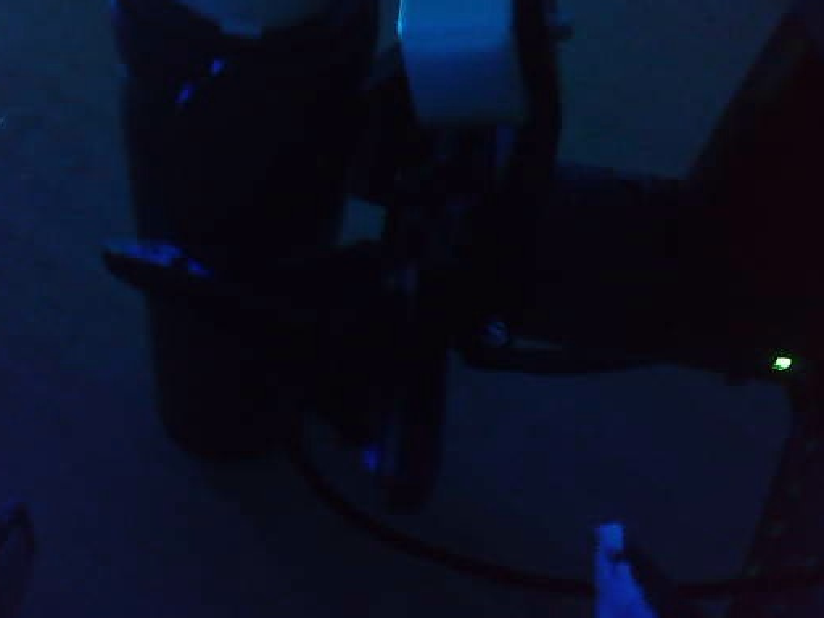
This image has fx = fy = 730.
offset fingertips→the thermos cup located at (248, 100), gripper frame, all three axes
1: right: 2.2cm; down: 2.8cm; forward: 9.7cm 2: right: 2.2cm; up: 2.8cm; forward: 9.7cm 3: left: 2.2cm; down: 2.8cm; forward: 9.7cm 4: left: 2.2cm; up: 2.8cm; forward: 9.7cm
4

